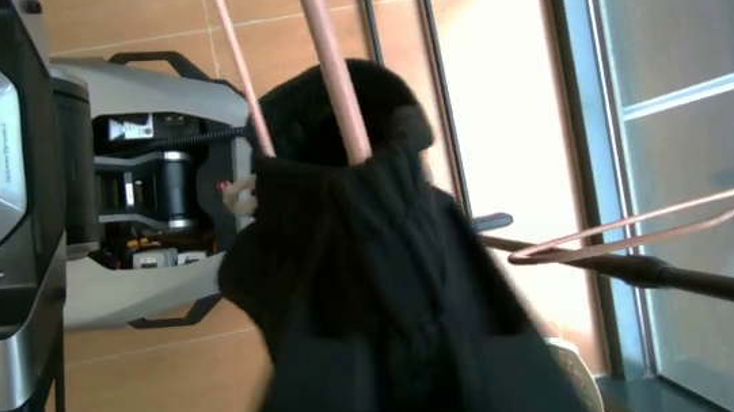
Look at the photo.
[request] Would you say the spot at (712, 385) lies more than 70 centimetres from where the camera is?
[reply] yep
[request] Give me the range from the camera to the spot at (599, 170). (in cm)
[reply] 121.4 centimetres
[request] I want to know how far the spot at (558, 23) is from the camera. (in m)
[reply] 1.226 metres
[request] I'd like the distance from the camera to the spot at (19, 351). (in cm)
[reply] 30.0 centimetres
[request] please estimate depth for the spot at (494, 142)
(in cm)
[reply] 123.5 centimetres
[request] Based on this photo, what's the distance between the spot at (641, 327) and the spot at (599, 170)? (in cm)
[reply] 46.5 centimetres
